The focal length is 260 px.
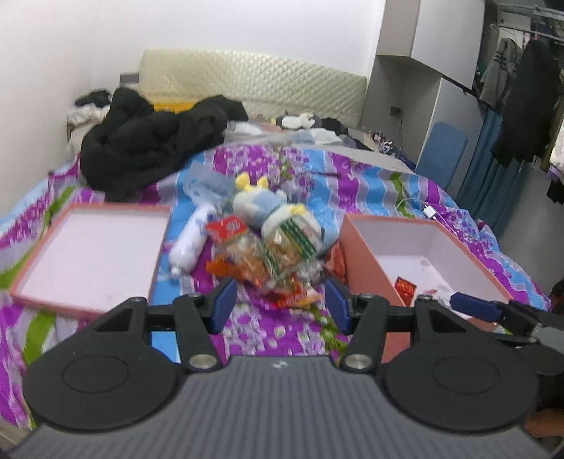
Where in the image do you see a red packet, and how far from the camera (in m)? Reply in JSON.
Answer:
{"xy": [404, 286], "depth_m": 0.547}

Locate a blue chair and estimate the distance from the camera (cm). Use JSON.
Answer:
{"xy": [441, 155], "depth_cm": 174.1}

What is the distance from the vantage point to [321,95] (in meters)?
1.964

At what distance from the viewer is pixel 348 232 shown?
57.6 centimetres

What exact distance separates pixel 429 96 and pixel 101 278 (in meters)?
2.380

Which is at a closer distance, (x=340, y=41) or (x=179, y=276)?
(x=179, y=276)

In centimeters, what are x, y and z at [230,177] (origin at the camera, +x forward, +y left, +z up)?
(73.4, 14.5, 12.5)

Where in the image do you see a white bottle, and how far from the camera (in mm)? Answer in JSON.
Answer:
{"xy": [190, 243], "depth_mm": 517}

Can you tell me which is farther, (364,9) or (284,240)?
(364,9)

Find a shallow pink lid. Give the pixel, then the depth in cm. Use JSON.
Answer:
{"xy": [92, 254], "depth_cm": 47.6}

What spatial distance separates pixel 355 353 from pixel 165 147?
0.911 m

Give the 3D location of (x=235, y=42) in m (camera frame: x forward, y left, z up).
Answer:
(1.696, 0.359, 1.401)

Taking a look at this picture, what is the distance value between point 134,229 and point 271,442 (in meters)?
0.656

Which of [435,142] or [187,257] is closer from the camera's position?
[187,257]

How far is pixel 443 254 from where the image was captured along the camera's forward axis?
2.065 feet

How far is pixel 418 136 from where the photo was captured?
1964 mm

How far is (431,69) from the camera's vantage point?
5.186ft

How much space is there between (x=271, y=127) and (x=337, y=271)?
4.270 ft

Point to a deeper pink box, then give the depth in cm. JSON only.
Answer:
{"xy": [423, 261], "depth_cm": 68.3}

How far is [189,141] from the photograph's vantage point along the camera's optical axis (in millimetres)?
796

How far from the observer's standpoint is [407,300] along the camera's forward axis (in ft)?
1.696

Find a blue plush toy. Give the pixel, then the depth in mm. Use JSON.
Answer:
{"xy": [271, 208], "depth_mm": 610}

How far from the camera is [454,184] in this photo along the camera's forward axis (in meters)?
2.206
